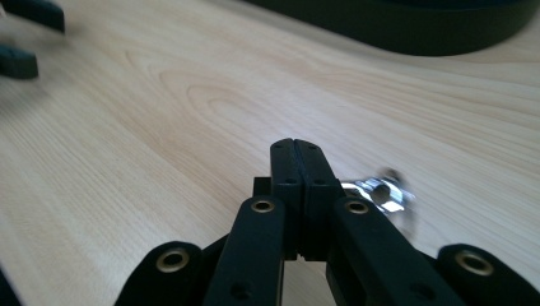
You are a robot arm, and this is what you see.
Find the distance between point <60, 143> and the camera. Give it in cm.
about 17.7 centimeters
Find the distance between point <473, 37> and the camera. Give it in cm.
about 15.7 centimeters
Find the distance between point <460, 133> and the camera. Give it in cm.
about 14.1 centimeters
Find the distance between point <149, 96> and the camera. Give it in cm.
about 18.7 centimeters
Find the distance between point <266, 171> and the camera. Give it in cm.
about 14.5 centimeters
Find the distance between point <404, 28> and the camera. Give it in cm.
about 16.0 centimeters
